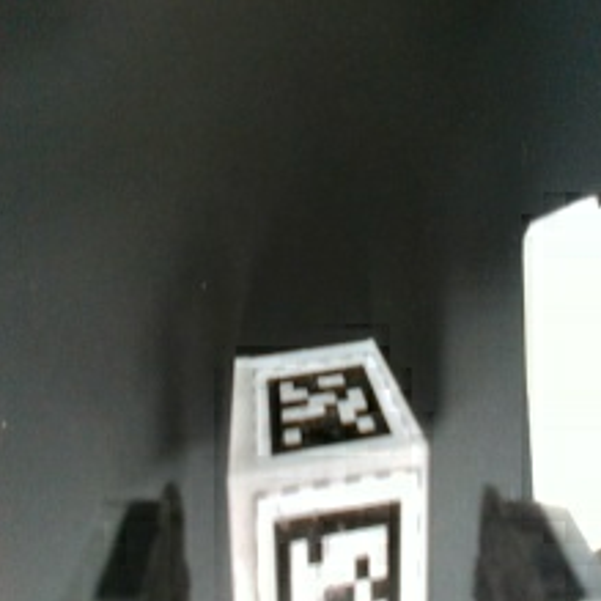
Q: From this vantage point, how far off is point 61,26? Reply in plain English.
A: The range from the camera to point 61,26 is 7.5 cm.
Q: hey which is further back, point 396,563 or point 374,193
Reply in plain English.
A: Of the two, point 396,563 and point 374,193, the farther is point 374,193.
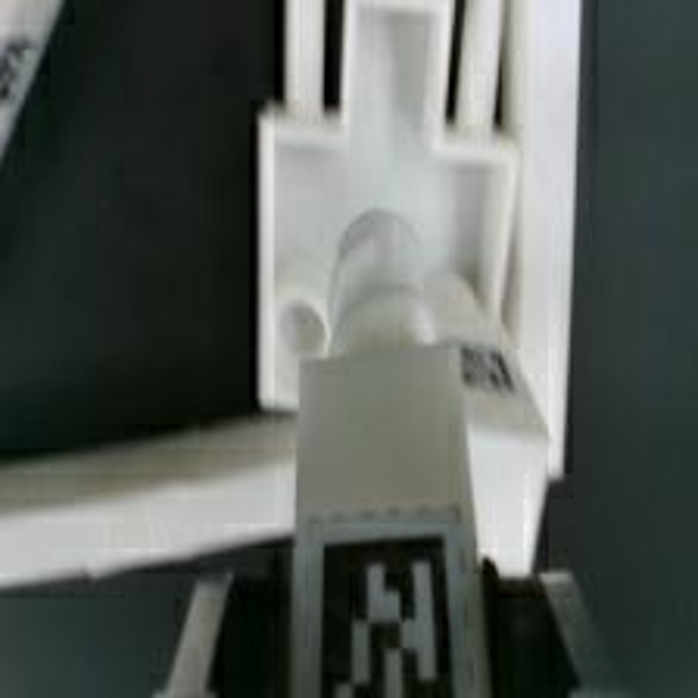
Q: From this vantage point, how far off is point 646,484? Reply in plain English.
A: The range from the camera to point 646,484 is 26.2 cm.
